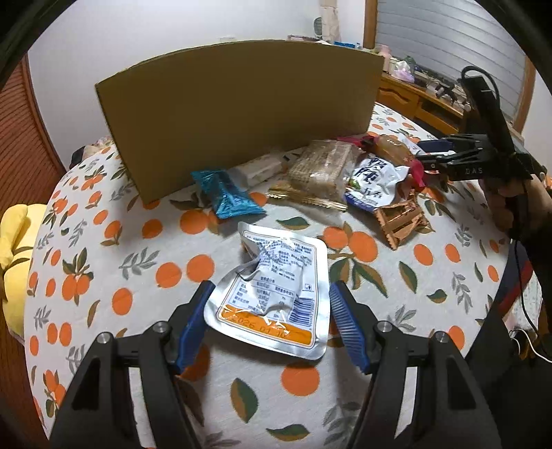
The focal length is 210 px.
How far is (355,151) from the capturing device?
0.189 metres

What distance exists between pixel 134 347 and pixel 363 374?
117 mm

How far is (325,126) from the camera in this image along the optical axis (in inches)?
8.72

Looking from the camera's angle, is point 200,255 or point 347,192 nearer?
point 200,255

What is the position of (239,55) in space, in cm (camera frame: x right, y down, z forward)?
(-2.6, -12.9, 11.7)

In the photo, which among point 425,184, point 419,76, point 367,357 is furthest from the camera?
point 419,76

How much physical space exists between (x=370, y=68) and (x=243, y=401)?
1.067 feet

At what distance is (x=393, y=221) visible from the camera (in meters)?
0.146

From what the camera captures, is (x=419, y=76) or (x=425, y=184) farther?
(x=419, y=76)

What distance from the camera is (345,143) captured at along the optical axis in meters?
0.188

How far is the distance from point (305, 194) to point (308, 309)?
0.289 ft

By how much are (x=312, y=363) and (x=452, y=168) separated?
22.0 cm

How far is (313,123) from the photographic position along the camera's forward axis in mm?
210

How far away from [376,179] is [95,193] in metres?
0.316

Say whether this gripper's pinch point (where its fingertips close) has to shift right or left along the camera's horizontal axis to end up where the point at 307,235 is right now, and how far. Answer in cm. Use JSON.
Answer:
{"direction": "right", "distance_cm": 2.4}

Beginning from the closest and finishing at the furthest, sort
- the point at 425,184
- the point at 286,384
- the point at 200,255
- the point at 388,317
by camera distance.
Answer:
the point at 286,384
the point at 388,317
the point at 200,255
the point at 425,184

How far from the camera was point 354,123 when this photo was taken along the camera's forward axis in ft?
0.795

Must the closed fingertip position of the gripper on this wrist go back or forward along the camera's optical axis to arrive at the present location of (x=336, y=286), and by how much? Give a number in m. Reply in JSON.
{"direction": "back", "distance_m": 0.022}

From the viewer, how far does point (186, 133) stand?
14.8 centimetres

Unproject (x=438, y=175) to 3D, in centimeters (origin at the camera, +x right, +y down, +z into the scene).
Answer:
(22.1, -7.3, 21.7)

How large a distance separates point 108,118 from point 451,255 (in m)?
0.298

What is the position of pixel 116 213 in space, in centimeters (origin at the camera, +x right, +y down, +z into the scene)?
(-15.8, -1.6, 16.8)

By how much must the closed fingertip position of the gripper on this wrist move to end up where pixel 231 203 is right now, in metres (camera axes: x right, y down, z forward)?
(-0.032, -0.054, 0.027)

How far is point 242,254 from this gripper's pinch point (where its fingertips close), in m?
0.030

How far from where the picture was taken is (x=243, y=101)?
0.152 metres

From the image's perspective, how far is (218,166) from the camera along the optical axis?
0.191 metres

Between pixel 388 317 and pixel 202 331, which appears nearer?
pixel 202 331
